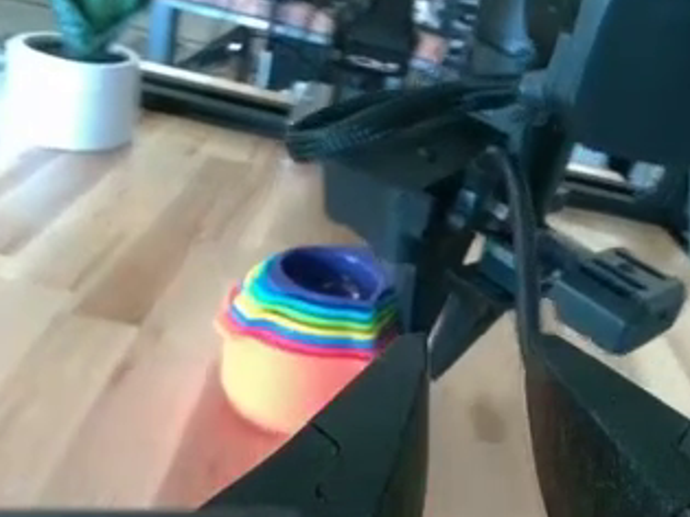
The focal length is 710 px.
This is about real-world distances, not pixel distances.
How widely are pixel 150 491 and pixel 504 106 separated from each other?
0.692ft

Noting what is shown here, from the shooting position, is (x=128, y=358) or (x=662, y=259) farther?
(x=662, y=259)

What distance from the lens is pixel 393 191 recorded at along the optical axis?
232mm

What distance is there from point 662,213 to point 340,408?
0.776 meters

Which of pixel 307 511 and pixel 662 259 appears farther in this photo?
pixel 662 259

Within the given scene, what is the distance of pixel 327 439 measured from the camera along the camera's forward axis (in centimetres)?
7.2

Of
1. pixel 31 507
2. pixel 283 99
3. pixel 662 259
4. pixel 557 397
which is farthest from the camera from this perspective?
pixel 283 99

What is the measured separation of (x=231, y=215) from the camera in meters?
0.558

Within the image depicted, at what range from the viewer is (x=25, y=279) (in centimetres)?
42.5

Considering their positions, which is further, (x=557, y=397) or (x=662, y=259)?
(x=662, y=259)

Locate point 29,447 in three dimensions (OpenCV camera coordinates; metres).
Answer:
(-0.131, 0.079, 0.314)

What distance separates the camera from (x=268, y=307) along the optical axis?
31.2 centimetres

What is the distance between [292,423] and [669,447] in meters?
0.274

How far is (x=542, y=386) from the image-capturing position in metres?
0.092

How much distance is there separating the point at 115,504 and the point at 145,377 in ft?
0.270

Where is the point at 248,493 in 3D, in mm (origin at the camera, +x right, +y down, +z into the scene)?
(-8, 20, 62)

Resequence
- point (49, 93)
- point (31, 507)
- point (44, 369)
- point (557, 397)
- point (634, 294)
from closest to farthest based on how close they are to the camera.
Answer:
1. point (557, 397)
2. point (634, 294)
3. point (31, 507)
4. point (44, 369)
5. point (49, 93)

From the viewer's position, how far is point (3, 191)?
0.514 metres

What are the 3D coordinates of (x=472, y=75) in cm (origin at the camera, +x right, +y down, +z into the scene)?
(4.8, -6.9, 26.2)

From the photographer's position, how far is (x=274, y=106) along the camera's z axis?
2.599ft

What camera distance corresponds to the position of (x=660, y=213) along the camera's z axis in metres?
0.764

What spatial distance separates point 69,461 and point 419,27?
19.53 inches

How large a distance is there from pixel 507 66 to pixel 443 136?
3.5cm
